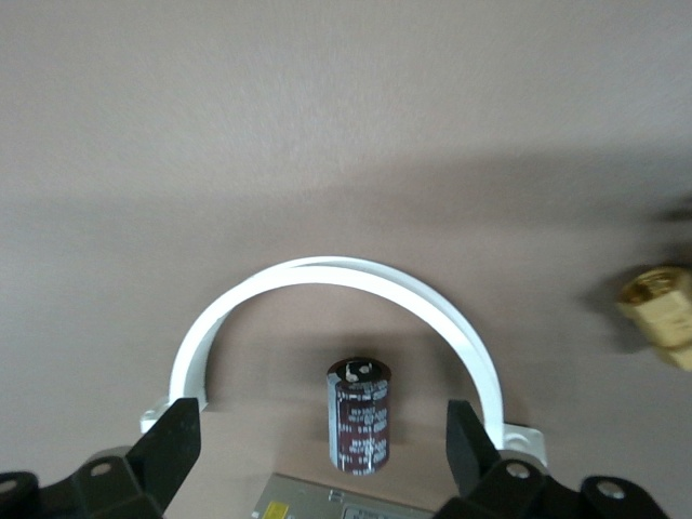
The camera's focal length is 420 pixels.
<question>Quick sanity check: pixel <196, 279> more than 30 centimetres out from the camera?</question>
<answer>No</answer>
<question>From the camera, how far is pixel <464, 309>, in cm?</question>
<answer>19.2 centimetres</answer>
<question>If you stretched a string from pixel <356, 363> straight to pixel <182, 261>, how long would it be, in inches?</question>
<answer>4.0 inches</answer>
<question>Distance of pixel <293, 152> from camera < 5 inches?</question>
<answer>No</answer>
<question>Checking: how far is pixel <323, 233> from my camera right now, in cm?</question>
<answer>19.6 centimetres</answer>
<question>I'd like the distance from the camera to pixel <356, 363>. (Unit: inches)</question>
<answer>7.9 inches</answer>
